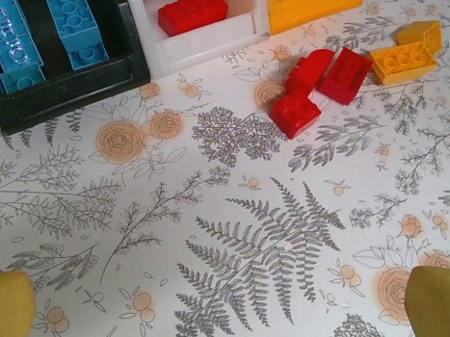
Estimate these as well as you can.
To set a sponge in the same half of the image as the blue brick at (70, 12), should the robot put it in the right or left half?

left

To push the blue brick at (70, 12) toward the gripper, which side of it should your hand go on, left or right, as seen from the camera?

left

